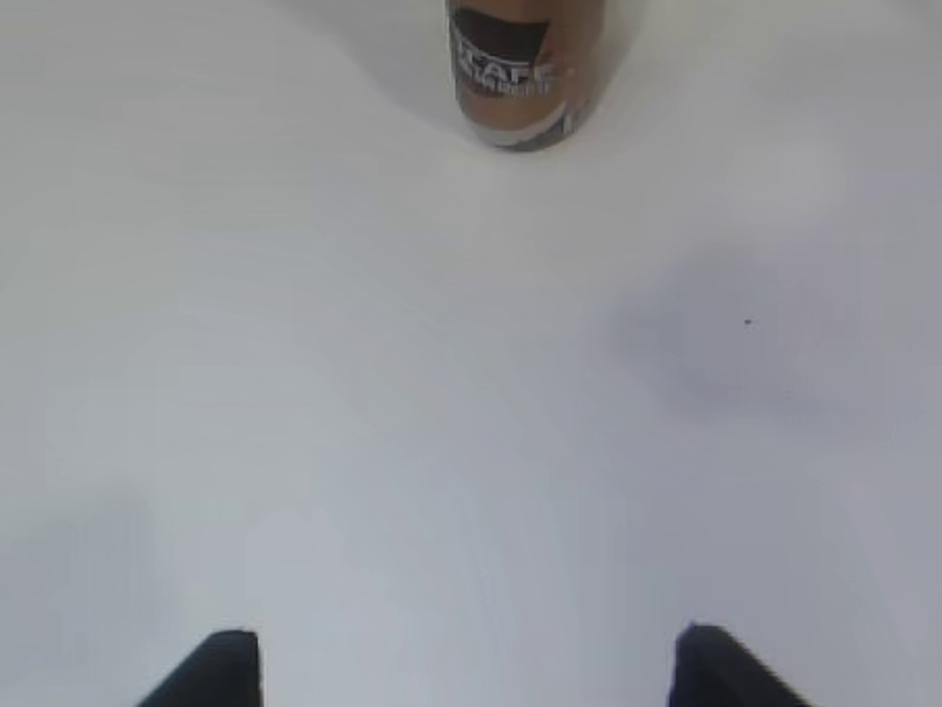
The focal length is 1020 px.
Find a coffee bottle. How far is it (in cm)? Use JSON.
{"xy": [525, 23], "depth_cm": 34.3}
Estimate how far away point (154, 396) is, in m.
0.415
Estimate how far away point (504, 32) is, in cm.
34.9
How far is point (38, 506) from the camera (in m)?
0.408
